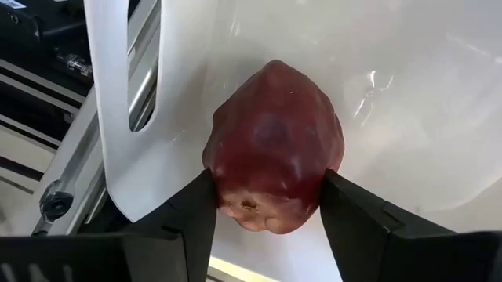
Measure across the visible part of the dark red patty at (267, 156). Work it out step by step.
Physical size ≈ 6.4 cm
Opposite edges: (226, 214), (318, 88)
Size in pixels = √((318 - 226)² + (214 - 88)²) = 156 px
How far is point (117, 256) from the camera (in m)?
0.034
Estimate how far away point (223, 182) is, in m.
0.094
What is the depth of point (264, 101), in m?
0.094
